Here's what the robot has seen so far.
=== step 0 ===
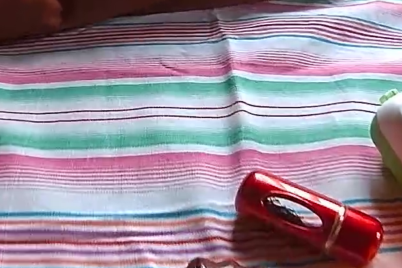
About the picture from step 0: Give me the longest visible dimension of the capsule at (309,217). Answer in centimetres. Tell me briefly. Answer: Roughly 7.1 centimetres.
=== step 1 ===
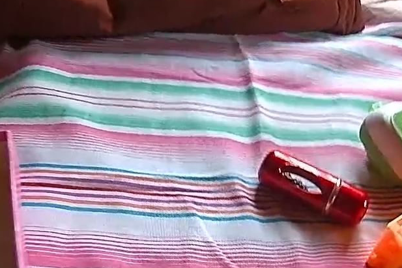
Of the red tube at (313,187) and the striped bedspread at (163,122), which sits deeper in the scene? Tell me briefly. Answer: The more distant is the striped bedspread.
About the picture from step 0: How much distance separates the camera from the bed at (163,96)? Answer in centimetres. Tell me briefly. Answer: I'd say 24.8 centimetres.
